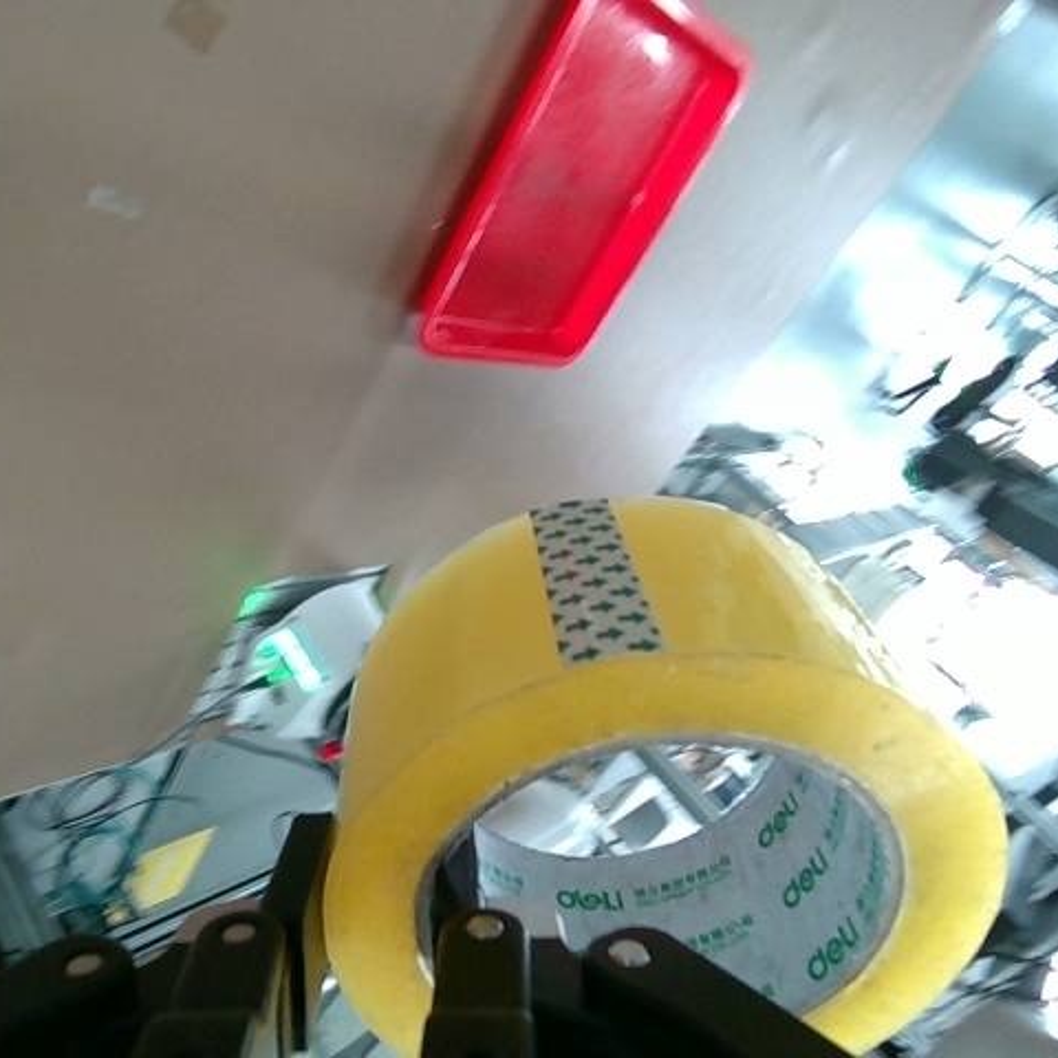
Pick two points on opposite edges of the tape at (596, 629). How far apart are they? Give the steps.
Real size ≈ 9.3 cm
Opposite edges: (344, 776), (981, 773)
Size in pixels = √((981 − 344)² + (776 − 773)²) = 637 px
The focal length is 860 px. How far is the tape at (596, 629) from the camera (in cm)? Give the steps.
Depth = focal length × real size ÷ size in pixels = 860 × 9.3 ÷ 637 = 12.6 cm
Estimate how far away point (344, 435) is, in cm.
82.3
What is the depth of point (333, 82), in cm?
55.8
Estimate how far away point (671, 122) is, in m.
0.796
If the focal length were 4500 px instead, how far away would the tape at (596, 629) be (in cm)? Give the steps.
Depth = focal length × real size ÷ size in pixels = 4500 × 9.3 ÷ 637 = 65.7 cm
